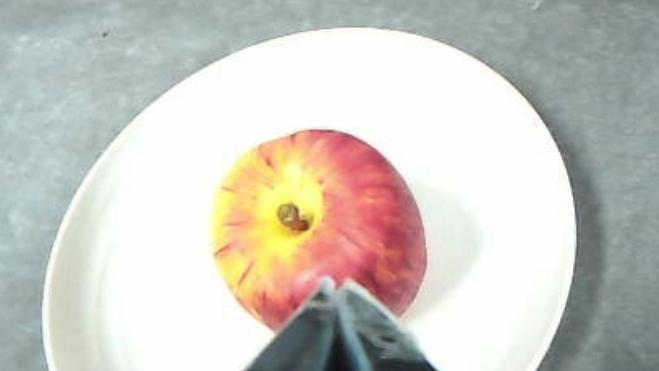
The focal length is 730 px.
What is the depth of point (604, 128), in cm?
29.4
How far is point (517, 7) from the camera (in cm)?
34.3
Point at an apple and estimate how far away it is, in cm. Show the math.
Location: (318, 222)
Edges: (212, 237), (420, 214)
Size in the image = sqrt((420 - 212)^2 + (237 - 214)^2) = 209 px
True size: about 6.6 cm
Depth = focal length * true size / size in the image = 730 * 6.6 / 209 = 23.1 cm
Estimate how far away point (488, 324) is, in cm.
25.4
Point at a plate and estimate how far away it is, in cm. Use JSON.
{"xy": [148, 247], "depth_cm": 30.8}
